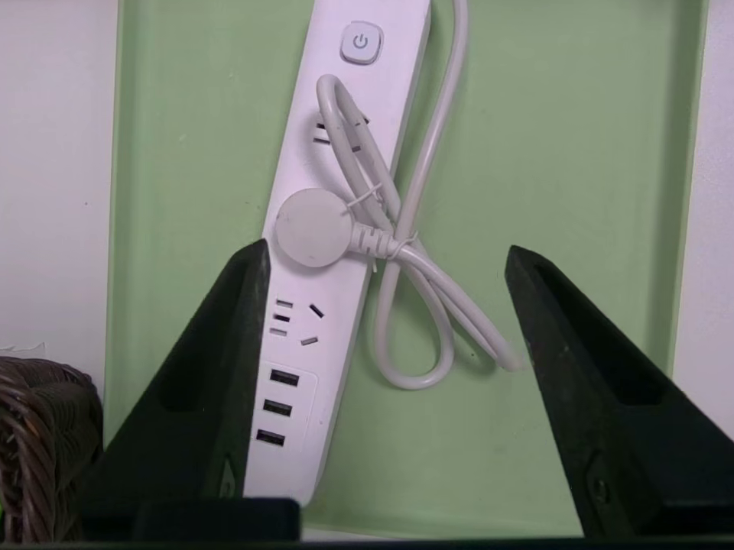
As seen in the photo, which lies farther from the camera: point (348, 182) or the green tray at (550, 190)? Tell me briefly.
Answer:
Looks like the green tray at (550, 190).
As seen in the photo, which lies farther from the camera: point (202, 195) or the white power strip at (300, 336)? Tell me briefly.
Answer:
Looks like point (202, 195).
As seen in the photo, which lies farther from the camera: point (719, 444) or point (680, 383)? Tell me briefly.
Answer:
Looks like point (680, 383).
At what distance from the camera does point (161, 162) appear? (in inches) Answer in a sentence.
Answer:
Its depth is about 9.7 inches.
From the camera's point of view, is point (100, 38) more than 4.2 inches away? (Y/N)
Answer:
Y
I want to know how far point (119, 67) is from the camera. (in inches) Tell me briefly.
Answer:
Around 9.4 inches.
